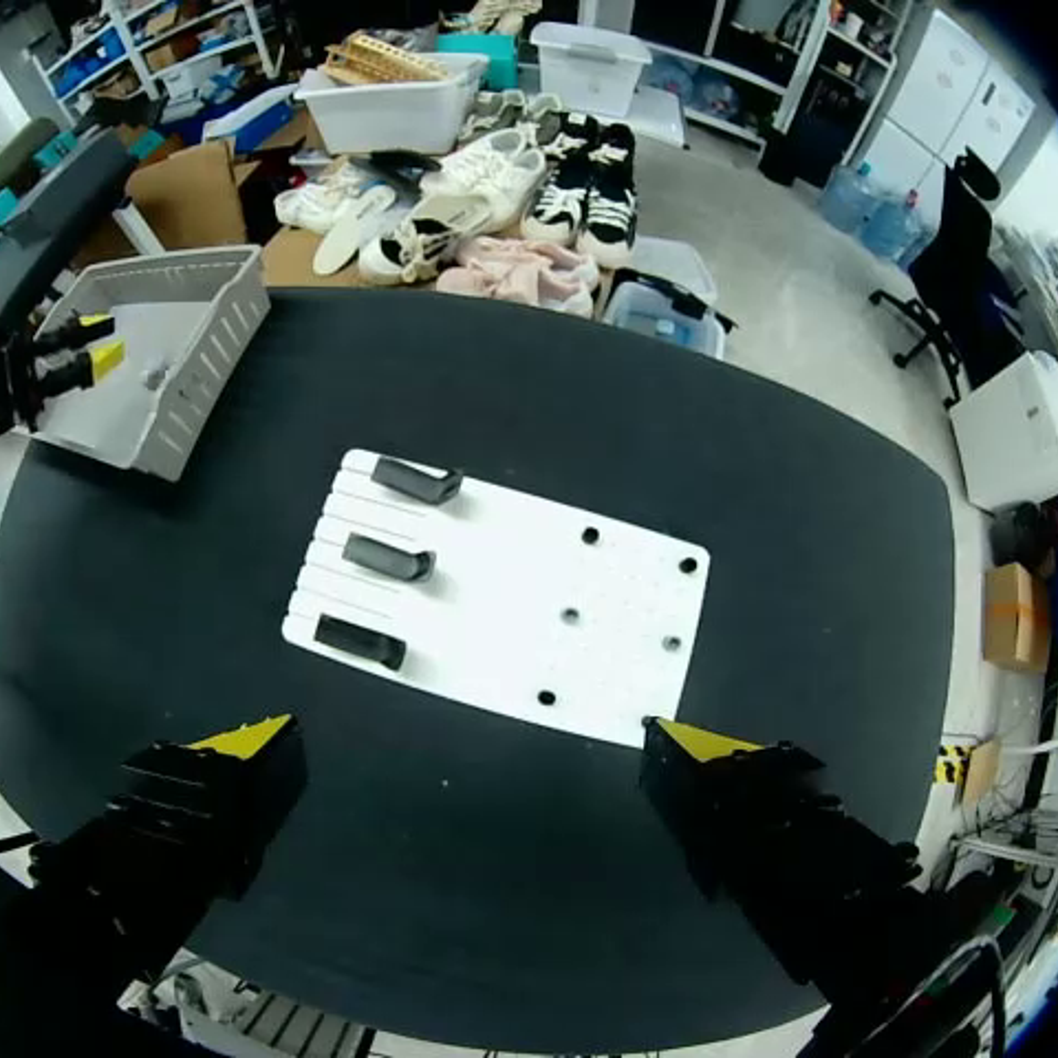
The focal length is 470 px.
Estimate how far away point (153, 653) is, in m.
0.336
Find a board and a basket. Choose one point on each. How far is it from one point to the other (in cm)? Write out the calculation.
Board: at (620, 640), depth ≈ 32.1 cm
Basket: at (157, 331), depth ≈ 42.0 cm
Difference across the image ≈ 59.1 cm
Depth difference = 42.0 - 32.1 = 9.9 cm
Distance = √(difference across the image² + depth difference²) = √(59.1² + 9.9²) = 59.9 cm
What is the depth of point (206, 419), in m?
0.383
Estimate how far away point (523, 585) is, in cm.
33.2
